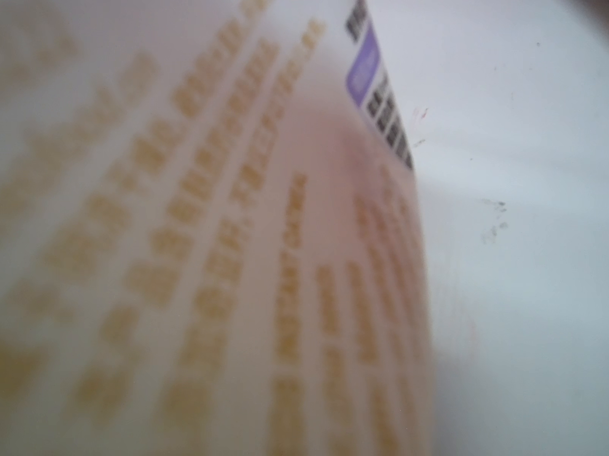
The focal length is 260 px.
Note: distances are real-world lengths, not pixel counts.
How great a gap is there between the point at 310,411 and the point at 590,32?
0.334m

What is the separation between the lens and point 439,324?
0.129 meters

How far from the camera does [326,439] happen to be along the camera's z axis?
6.2 centimetres

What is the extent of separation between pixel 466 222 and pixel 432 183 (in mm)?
28

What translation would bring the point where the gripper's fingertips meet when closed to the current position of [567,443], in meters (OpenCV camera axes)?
(0.110, 0.031, 0.015)

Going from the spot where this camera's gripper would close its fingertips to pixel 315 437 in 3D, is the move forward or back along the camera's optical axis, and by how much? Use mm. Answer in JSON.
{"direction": "back", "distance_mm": 35}

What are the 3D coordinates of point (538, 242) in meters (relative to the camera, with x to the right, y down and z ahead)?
(0.123, 0.007, 0.145)

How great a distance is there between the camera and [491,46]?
216 mm

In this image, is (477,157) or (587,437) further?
(477,157)

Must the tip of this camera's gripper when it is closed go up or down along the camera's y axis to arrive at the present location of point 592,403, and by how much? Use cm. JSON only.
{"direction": "down", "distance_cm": 1.9}

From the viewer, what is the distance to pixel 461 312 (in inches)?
5.15

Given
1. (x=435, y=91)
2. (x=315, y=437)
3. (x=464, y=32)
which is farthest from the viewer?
(x=464, y=32)

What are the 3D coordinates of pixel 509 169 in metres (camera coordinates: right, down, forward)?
(0.124, -0.033, 0.164)

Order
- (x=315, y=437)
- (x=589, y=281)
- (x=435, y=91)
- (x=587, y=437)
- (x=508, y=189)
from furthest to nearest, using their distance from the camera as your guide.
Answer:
(x=435, y=91) > (x=508, y=189) > (x=589, y=281) > (x=587, y=437) > (x=315, y=437)

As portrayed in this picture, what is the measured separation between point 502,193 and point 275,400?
17.0 centimetres

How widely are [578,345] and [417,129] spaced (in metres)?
0.133

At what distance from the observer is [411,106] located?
0.189 metres

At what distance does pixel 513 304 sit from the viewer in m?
0.132

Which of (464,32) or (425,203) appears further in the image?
(464,32)

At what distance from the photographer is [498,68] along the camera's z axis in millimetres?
204

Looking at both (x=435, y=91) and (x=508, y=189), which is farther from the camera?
(x=435, y=91)

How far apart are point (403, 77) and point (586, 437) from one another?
8.30 inches

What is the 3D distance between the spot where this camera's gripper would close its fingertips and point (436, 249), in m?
0.098

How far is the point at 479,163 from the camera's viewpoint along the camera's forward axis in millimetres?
167

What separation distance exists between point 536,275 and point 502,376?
0.168ft

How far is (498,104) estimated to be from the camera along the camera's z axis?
18.8 centimetres

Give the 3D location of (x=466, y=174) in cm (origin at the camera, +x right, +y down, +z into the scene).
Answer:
(9.9, -3.1, 16.4)
